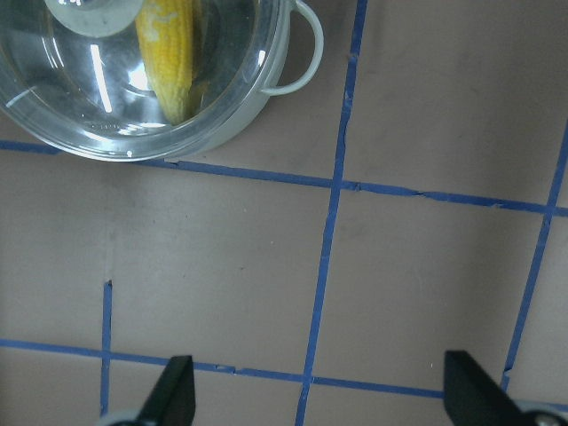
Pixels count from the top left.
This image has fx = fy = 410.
How far does the camera sit from the point at 152,23? Around 32.7 cm.
distance camera the point at 67,205 Around 45.9 cm.
Tell me how far into the scene the point at 546,217 sits, measured from the camera. Around 45.1 cm.
How far away from the viewer does the point at 65,376 sit? Around 50.1 cm.
Tell me which of the point at 172,81 and the point at 134,288 sits nearer to the lens. The point at 172,81.
How far into the scene is the point at 520,238, counting from the camera? Around 45.6 cm.
Between the point at 134,288 and the point at 65,376, what's the distance? Around 15.0 cm.
